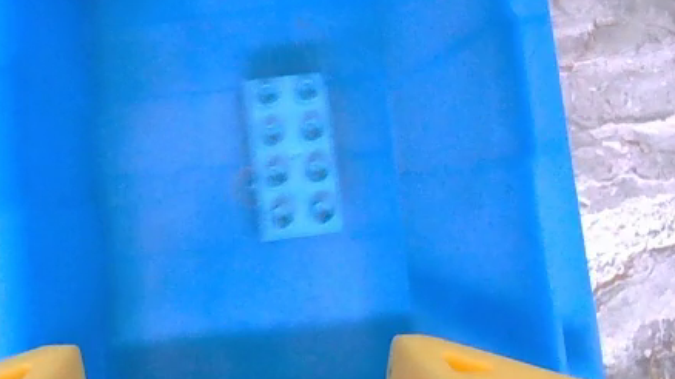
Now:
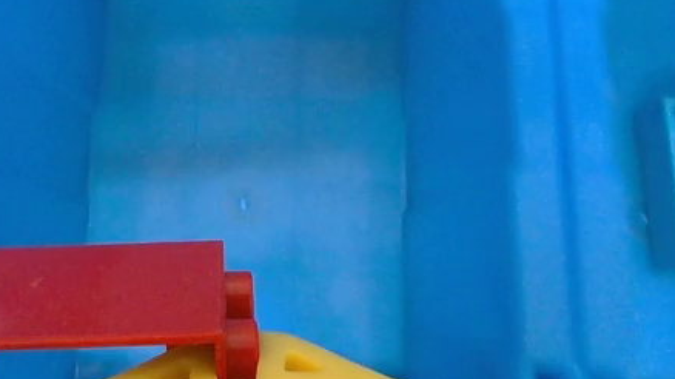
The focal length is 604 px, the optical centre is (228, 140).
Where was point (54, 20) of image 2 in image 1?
out of view
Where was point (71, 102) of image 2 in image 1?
out of view
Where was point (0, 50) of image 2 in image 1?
out of view
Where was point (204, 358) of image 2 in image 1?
on the gripper
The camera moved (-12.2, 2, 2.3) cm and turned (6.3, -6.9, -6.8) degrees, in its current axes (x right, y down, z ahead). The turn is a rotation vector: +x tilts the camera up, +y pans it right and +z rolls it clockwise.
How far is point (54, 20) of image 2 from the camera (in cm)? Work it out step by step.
Match in image 1: out of view, so can't triangulate
Depth: about 20.6 cm
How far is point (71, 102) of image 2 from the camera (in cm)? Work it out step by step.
Match in image 1: out of view, so can't triangulate
Depth: about 22.5 cm
